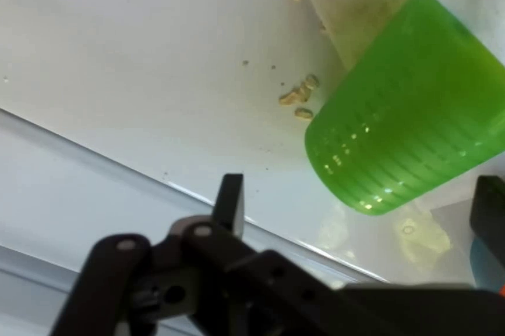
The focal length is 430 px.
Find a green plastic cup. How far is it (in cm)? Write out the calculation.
Pixel: (429, 108)
Opposite edges: (340, 199), (489, 51)
Span in pixels = √((489 - 340)² + (199 - 51)²) = 210 px
Actual span ≈ 8.4 cm
Depth = focal length · actual span / span in pixels = 430 · 8.4 / 210 = 17.2 cm
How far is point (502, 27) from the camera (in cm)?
21.2
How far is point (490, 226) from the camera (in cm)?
14.6
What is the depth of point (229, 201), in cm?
13.3
